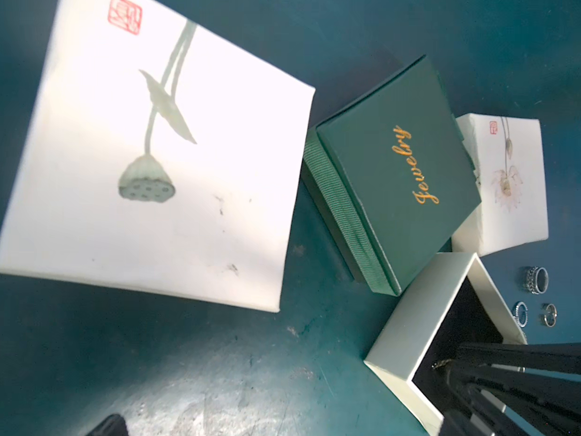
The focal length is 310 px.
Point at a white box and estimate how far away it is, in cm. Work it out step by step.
Position in the image: (502, 142)
Opposite edges: (499, 250), (505, 117)
Size in the image = √((505 - 499)² + (250 - 117)²) = 133 px
Real size ≈ 8.5 cm
Depth = focal length · real size / size in the image = 310 · 8.5 / 133 = 19.8 cm
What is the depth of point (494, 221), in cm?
20.8
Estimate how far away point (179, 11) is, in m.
0.14
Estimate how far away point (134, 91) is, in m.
0.10
